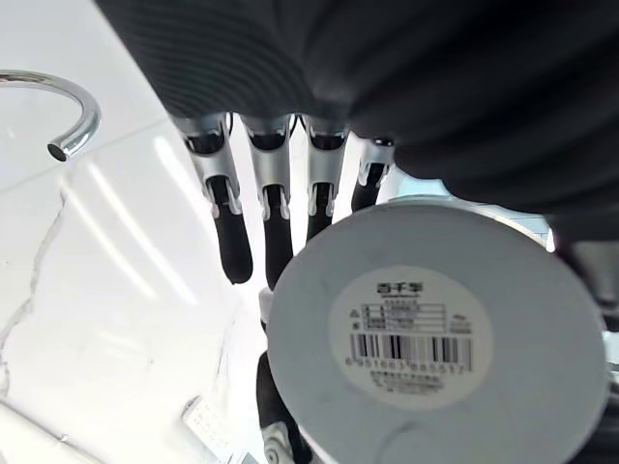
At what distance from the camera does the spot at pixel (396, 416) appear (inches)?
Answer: 3.7 in
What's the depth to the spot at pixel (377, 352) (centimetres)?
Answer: 9.4 cm
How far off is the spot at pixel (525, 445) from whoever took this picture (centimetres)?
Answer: 8.1 cm
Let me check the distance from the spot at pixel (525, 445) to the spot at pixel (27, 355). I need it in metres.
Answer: 0.609 m
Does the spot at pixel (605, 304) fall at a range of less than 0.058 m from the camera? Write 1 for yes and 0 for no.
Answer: 0
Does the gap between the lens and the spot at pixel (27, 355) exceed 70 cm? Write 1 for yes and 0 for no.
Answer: 0
